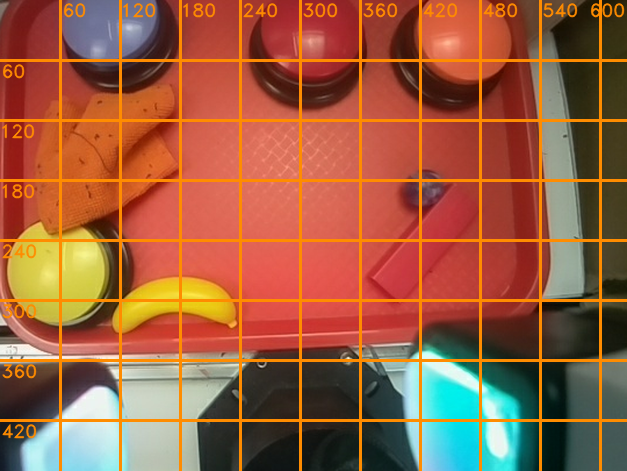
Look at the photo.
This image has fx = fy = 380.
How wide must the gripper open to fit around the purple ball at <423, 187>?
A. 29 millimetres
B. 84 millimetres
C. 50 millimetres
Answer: A.
